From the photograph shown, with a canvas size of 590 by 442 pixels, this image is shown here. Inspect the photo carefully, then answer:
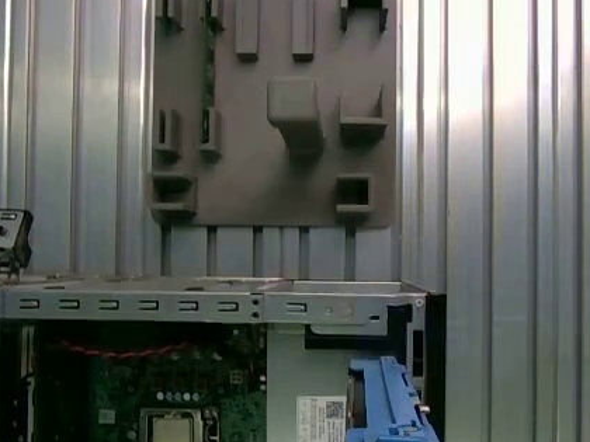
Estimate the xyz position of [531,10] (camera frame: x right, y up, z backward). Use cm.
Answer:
(20.9, 18.7, -47.9)

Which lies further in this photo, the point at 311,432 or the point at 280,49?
the point at 280,49

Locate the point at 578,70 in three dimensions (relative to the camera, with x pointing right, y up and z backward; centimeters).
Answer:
(24.9, 13.3, -47.1)

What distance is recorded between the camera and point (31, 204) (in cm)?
50.8

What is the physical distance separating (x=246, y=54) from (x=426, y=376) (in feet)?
1.019

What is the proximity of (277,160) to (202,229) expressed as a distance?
3.43 inches

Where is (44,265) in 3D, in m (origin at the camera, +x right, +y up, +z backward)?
(-0.215, -0.040, -0.502)

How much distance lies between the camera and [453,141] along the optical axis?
0.477 m

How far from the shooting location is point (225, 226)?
0.486 metres

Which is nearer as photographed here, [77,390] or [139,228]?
[77,390]

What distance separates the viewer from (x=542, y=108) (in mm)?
471

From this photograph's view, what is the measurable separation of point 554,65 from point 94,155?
1.343 ft

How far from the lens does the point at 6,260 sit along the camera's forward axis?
0.371m

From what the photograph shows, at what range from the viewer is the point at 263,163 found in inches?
18.86

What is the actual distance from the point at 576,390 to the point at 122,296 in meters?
0.379

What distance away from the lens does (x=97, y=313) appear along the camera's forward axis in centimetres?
31.7

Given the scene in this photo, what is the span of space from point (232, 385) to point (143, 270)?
0.412 feet

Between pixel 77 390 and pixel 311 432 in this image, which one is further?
pixel 77 390

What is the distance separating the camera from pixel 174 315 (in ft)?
1.028

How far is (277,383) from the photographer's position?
1.049ft

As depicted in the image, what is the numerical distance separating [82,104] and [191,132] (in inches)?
4.10
